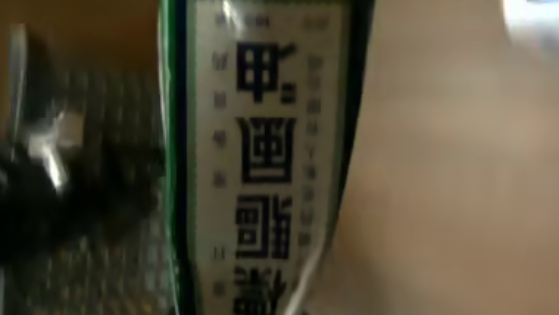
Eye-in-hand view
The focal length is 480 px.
(1) If I'm looking through this camera, how far away is the point at (394, 258) (cm)? Return JSON.
Solution: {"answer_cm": 40.9}
(2) If you measured from the camera, would the point at (489, 175) or the point at (187, 128) be closer? Return JSON.
Solution: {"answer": "point at (187, 128)"}
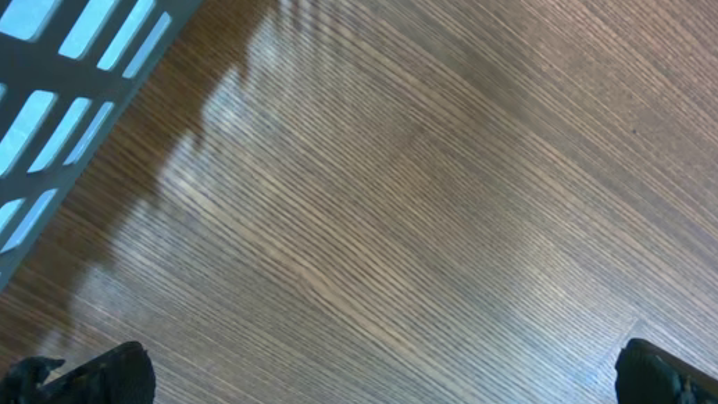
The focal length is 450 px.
(3) If I'm looking through this camera, how far away is the point at (156, 217) (cm)? Return JSON.
Solution: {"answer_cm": 21.7}
